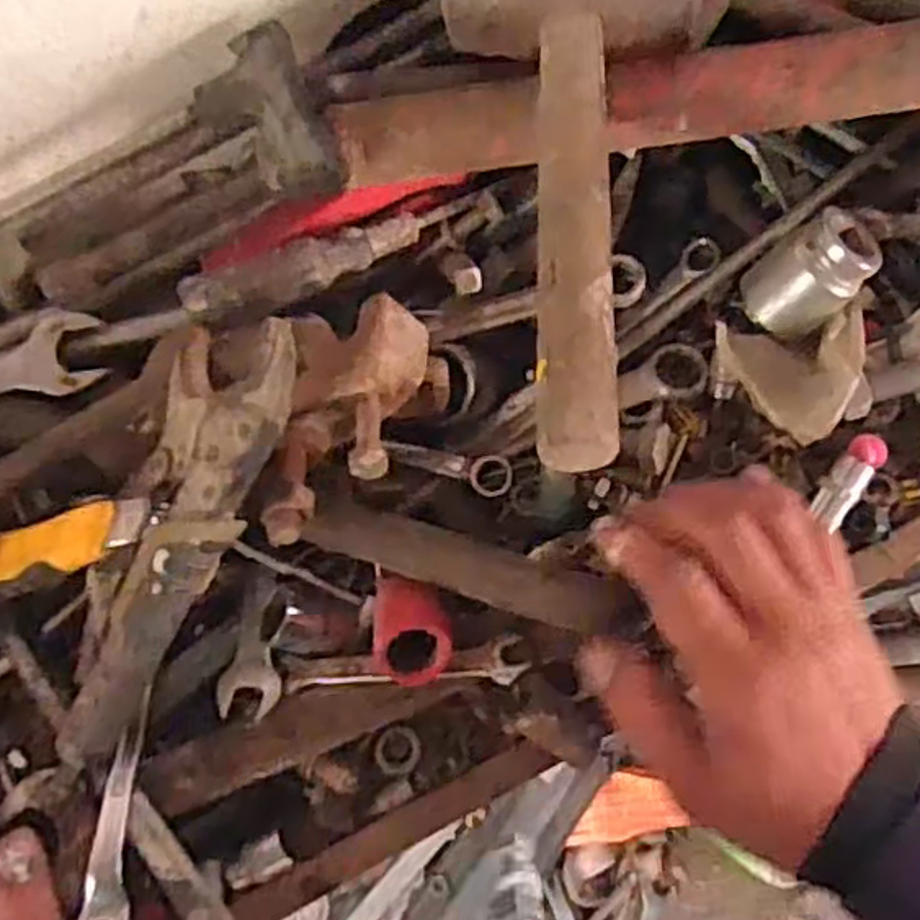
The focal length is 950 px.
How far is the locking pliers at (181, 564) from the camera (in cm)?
40.8
